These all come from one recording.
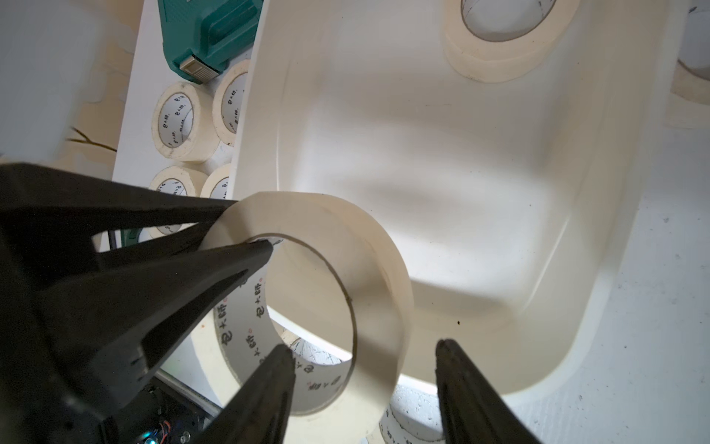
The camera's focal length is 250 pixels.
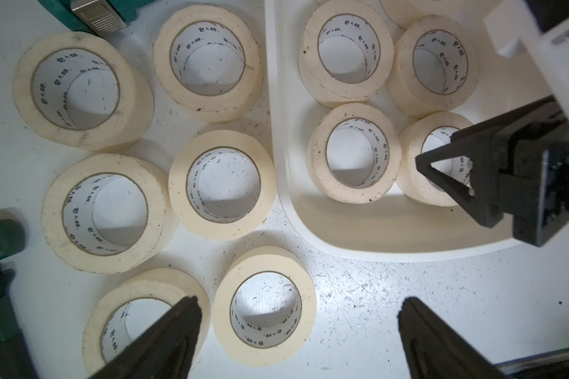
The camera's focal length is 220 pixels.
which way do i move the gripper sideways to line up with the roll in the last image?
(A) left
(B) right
A
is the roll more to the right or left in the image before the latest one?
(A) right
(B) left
B
